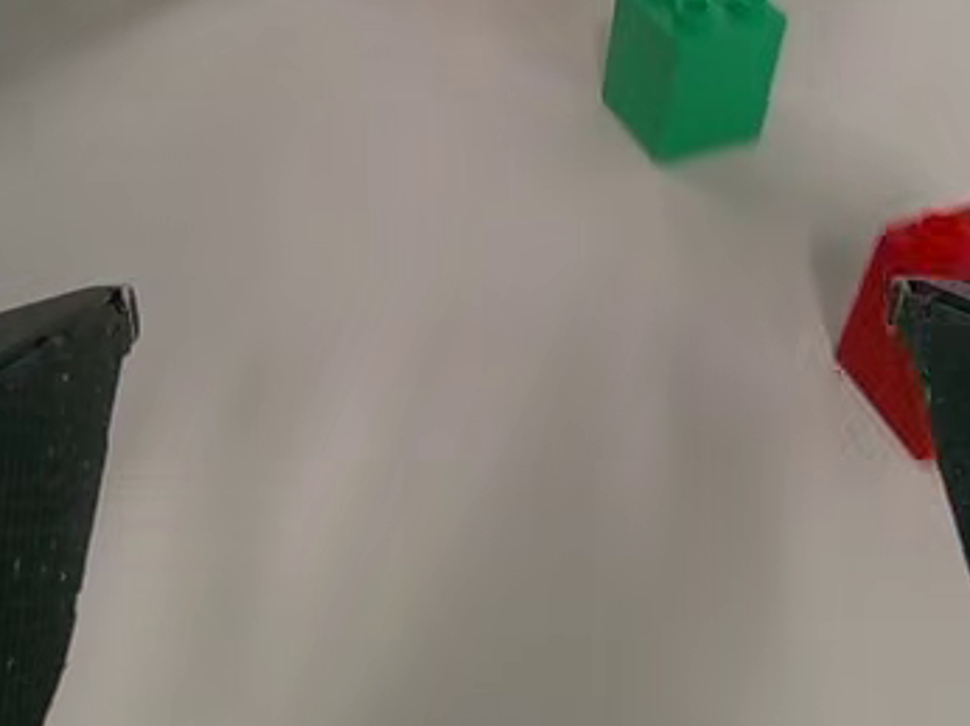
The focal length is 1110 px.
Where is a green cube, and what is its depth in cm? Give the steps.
Pixel: (696, 32)
Edge pixels: (608, 45), (774, 72)
Span in pixels = √((774 − 608)² + (72 − 45)²) = 168 px
Actual span ≈ 4.2 cm
Distance = focal length × actual span ÷ span in pixels = 1110 × 4.2 ÷ 168 = 27.8 cm
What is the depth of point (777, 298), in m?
0.246
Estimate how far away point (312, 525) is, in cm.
20.4
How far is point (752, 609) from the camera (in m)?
0.190
